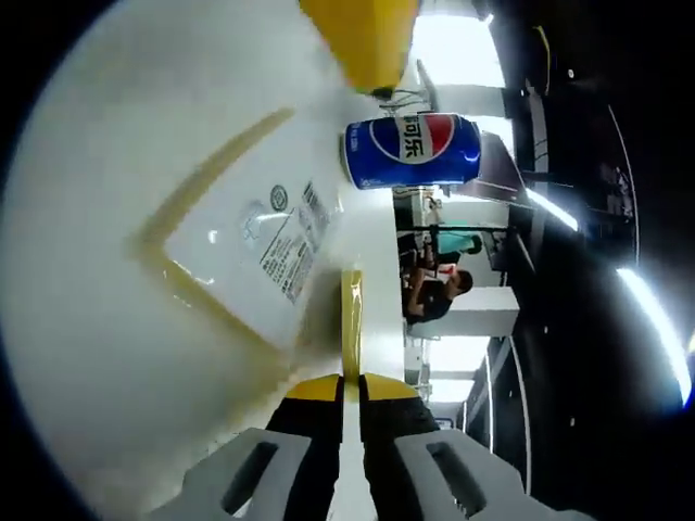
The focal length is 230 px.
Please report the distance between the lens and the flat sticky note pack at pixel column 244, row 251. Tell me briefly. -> Looks like 0.076 m.
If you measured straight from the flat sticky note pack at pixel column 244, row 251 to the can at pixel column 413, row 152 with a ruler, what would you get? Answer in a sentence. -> It comes to 0.137 m.
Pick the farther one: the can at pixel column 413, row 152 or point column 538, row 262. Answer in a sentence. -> Point column 538, row 262 sits farther back.
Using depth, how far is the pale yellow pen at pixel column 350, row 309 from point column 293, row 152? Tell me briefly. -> Roughly 0.093 m.
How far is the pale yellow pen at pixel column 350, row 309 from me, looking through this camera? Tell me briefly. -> About 0.132 m from the camera.
